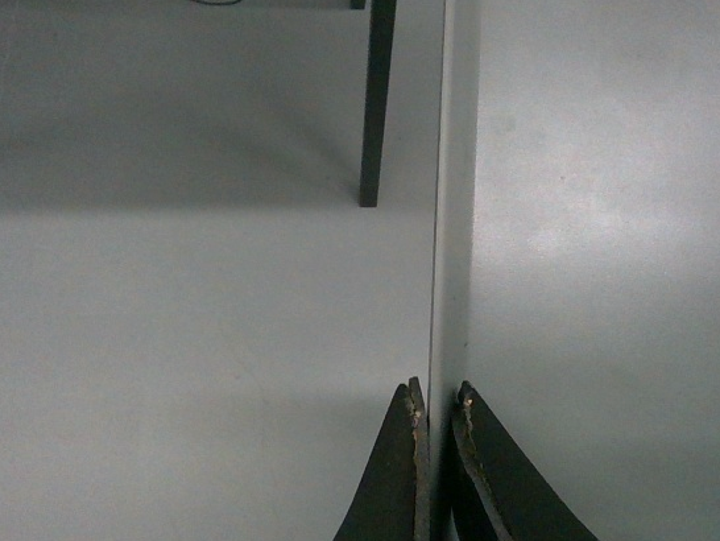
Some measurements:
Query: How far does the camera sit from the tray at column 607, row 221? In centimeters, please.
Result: Approximately 11 centimeters
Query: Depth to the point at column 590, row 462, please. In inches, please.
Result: Approximately 4 inches
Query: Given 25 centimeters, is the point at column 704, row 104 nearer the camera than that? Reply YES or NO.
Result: YES
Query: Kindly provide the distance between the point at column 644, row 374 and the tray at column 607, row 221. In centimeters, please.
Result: Approximately 3 centimeters
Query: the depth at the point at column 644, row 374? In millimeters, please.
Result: Approximately 103 millimeters
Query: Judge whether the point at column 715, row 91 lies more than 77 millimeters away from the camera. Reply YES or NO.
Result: YES
